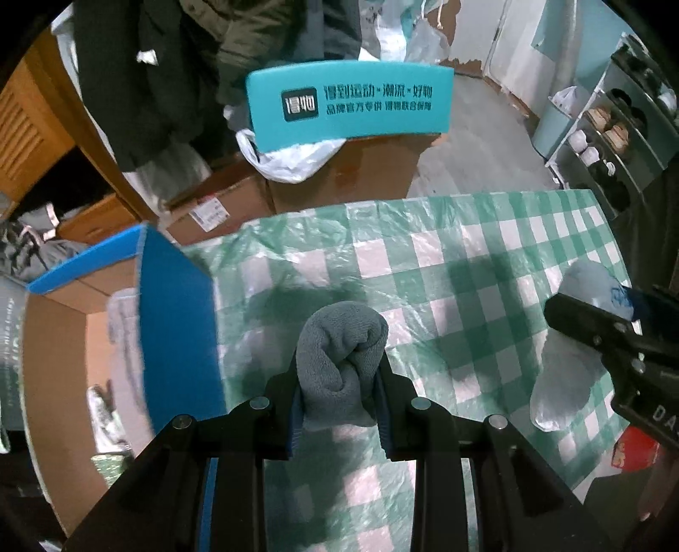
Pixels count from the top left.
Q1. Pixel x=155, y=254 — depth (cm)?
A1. 13.8

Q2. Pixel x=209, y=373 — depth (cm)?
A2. 18.3

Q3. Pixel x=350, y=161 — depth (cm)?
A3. 44.1

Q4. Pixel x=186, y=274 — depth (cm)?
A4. 18.0

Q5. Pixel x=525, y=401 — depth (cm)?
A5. 20.4

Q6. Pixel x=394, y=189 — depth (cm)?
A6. 59.6

